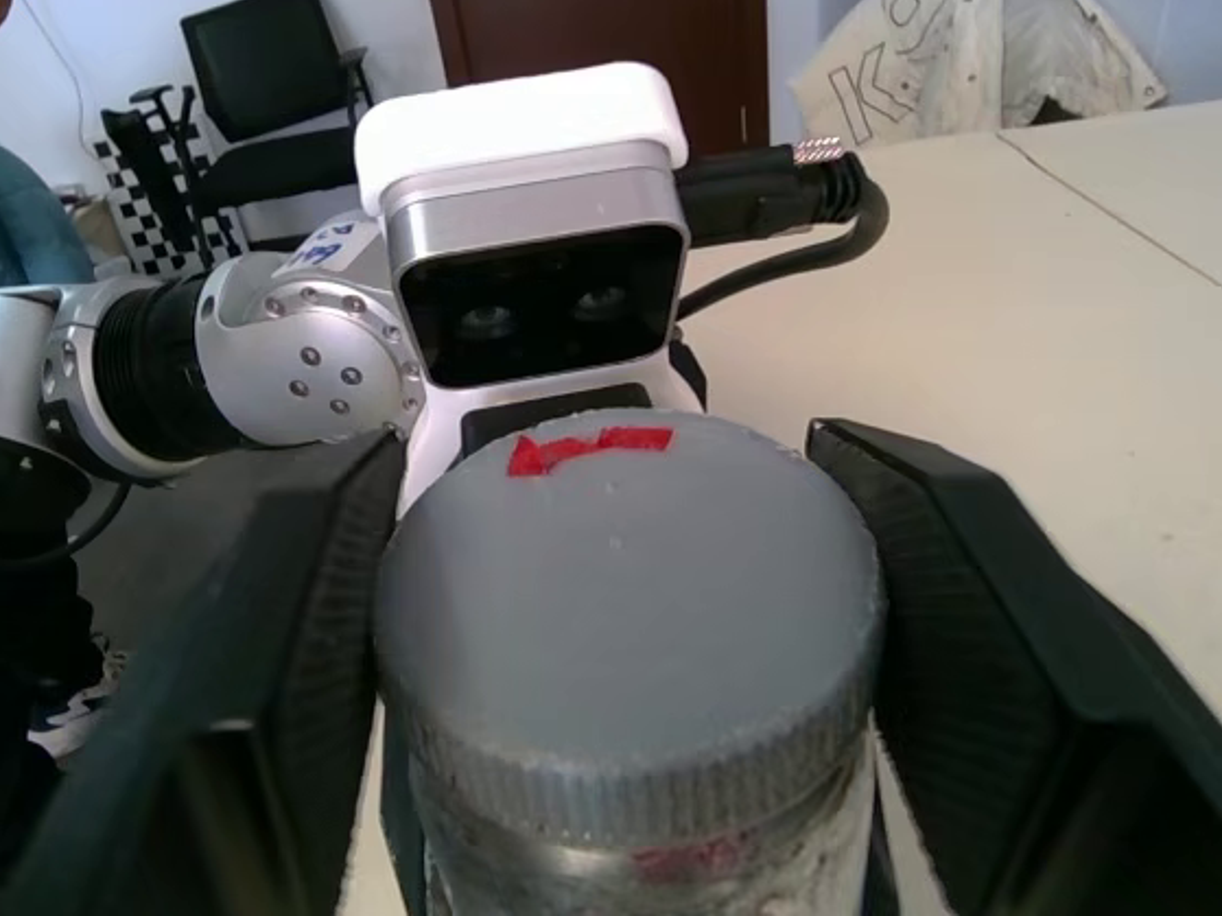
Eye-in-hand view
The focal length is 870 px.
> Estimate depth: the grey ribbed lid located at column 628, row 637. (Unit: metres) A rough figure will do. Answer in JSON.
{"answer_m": 0.07}
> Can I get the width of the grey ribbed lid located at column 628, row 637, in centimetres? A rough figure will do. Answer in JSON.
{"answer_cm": 4}
